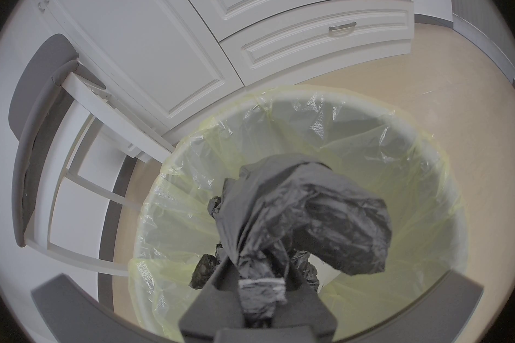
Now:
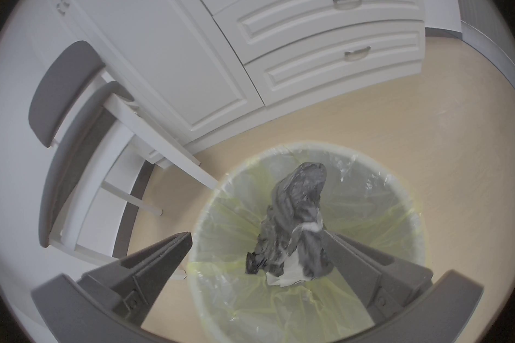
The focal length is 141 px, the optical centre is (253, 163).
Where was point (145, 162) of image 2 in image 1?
[126, 156]
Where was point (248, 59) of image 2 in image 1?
[224, 35]
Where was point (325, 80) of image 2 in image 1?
[309, 57]
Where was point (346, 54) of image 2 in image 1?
[330, 29]
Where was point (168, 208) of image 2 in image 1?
hidden
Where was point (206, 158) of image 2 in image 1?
hidden
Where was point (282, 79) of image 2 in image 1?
[262, 56]
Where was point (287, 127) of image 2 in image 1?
hidden
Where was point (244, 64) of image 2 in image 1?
[219, 42]
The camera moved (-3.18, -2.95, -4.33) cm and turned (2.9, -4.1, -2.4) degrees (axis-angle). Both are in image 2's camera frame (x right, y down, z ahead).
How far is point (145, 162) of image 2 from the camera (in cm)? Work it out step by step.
Same point in image 1: (126, 156)
Lens distortion: too large to triangulate
Depth by eye ≈ 94.1 cm
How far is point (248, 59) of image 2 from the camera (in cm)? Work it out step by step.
Same point in image 1: (224, 35)
Lens distortion: too large to triangulate
Depth by eye ≈ 39.4 cm
